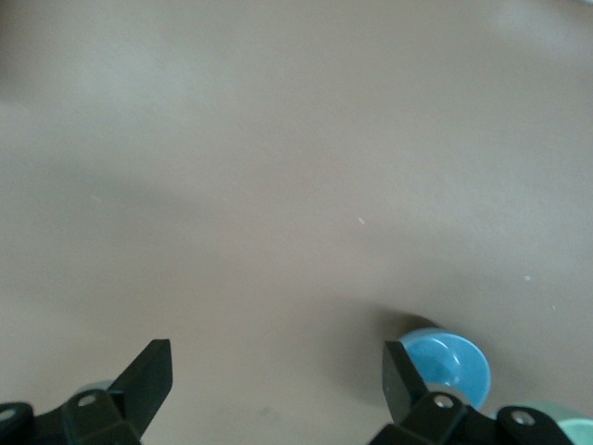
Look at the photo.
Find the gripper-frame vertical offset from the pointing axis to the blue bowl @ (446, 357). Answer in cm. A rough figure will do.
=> You'd move 13 centimeters down.
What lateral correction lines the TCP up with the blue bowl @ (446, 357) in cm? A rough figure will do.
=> Just about 20 centimeters right.
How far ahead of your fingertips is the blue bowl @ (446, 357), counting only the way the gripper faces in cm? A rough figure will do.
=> The blue bowl @ (446, 357) is 29 centimeters ahead.
